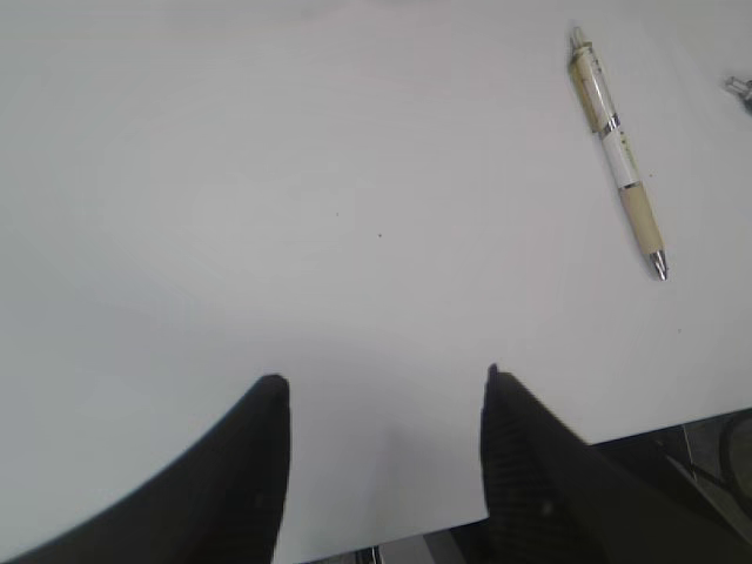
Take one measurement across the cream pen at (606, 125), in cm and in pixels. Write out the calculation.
True size: about 14.7 cm
Endpoints: (572, 35), (664, 279)
Apparent size = sqrt((664 - 572)^2 + (279 - 35)^2) = 261 px
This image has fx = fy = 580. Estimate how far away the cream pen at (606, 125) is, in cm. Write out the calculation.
Distance from the camera = focal length * true size / apparent size = 580 * 14.7 / 261 = 32.7 cm
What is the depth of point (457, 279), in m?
0.314
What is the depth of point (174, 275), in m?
0.301
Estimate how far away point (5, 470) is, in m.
0.286
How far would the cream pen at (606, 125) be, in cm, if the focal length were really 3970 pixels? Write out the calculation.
Distance from the camera = focal length * true size / apparent size = 3970 * 14.7 / 261 = 223.6 cm
